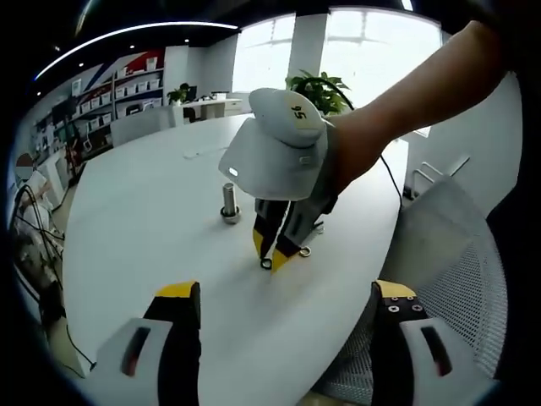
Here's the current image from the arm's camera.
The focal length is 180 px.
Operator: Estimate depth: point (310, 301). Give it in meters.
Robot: roughly 0.194 meters
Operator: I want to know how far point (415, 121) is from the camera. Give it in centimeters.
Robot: roughly 12.8 centimeters
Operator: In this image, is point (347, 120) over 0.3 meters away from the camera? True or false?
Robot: false
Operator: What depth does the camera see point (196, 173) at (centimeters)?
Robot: roughly 42.1 centimeters
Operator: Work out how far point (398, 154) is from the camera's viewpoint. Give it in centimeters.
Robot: roughly 87.9 centimeters
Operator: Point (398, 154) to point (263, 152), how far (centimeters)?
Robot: roughly 110.3 centimeters
